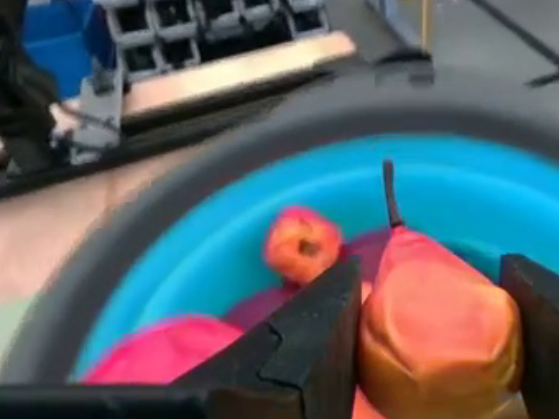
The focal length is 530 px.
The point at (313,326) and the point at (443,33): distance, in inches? About 112.6 inches.
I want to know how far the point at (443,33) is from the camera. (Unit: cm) About 264.3 centimeters.
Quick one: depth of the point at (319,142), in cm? About 21.2 centimeters.
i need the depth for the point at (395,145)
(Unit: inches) About 8.2 inches.
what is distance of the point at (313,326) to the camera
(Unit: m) About 0.074 meters.
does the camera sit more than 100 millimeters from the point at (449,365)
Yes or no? No.
